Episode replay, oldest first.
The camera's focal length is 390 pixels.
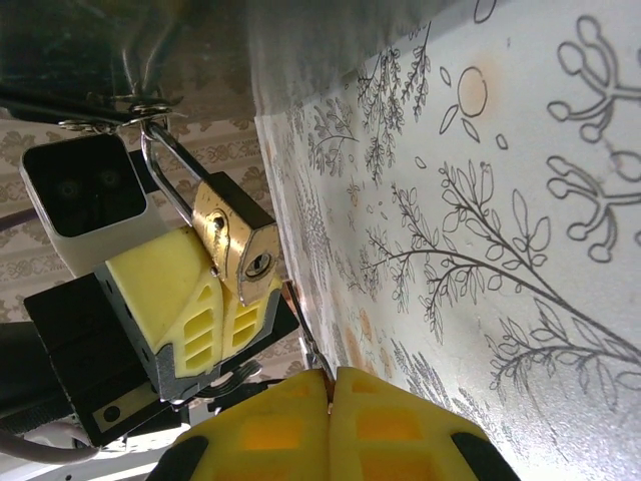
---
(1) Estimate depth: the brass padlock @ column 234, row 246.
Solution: Roughly 103 millimetres.
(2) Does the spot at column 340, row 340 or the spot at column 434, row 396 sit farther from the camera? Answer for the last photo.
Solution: The spot at column 340, row 340 is the more distant one.
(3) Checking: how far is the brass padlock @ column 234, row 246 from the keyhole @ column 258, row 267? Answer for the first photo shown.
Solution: Estimated: 10 millimetres.
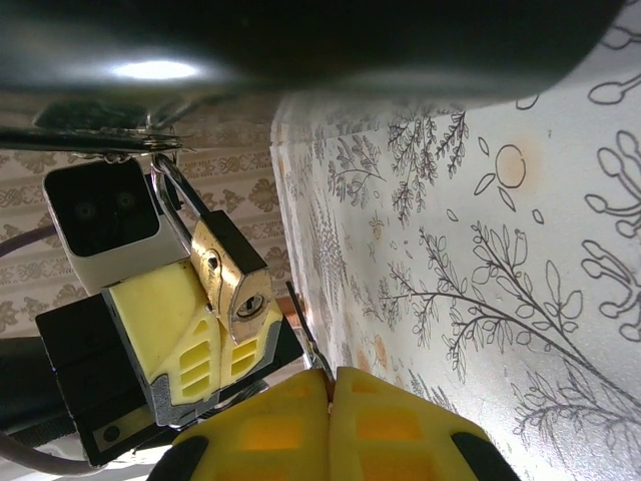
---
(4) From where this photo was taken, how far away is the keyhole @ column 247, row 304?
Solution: 107 millimetres or so.
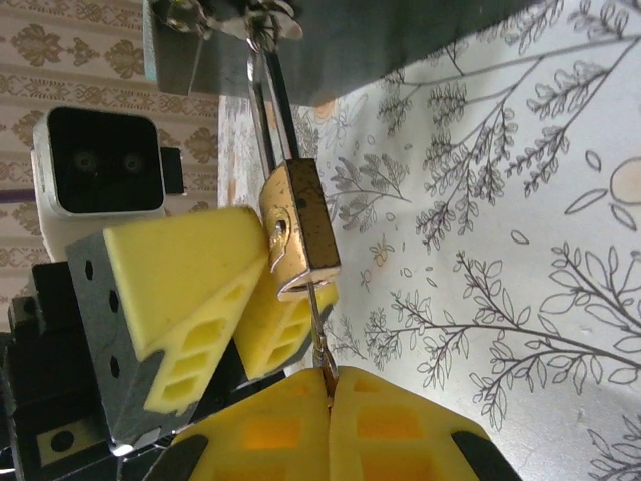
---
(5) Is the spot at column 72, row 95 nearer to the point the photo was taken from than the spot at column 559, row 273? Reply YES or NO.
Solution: NO
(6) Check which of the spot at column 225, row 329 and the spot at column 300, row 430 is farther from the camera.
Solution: Farther: the spot at column 225, row 329
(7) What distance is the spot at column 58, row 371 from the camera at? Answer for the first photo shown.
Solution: That's 152 millimetres.
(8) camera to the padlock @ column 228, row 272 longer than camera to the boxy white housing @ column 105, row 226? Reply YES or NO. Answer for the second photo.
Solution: NO
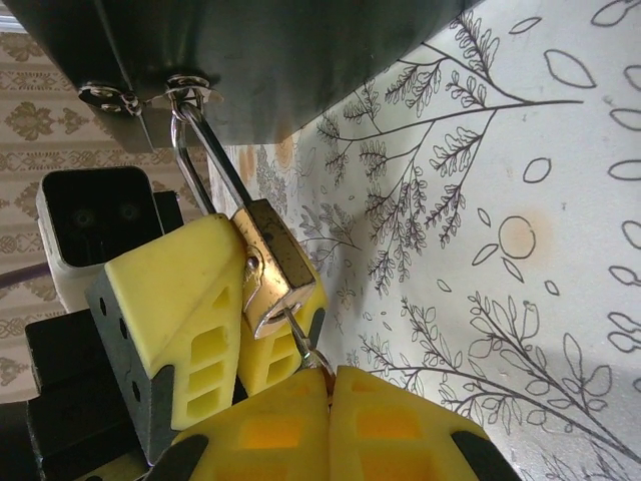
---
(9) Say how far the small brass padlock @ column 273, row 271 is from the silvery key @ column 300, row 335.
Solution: Just about 32 millimetres.
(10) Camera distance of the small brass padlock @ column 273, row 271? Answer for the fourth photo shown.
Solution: 91 millimetres, roughly.
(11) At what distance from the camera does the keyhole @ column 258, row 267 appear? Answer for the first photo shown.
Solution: 109 millimetres from the camera.
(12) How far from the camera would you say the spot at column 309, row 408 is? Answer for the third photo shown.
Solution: I'd estimate 72 millimetres.
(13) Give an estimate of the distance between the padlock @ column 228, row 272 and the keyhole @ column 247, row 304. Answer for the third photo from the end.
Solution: About 12 millimetres.
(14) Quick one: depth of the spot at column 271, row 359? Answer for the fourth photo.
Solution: Maybe 120 millimetres.
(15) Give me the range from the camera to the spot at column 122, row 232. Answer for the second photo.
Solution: About 187 millimetres from the camera.
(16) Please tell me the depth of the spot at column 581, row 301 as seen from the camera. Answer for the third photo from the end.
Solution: Roughly 66 millimetres.
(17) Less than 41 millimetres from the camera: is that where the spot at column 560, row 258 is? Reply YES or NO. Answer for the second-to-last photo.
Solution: NO
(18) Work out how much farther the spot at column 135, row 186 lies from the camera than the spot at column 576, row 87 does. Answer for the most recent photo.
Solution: 113 millimetres.
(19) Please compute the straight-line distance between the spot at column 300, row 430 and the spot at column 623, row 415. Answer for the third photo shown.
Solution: Somewhere around 61 millimetres.
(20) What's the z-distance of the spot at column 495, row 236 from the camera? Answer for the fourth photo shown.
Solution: Maybe 83 millimetres.
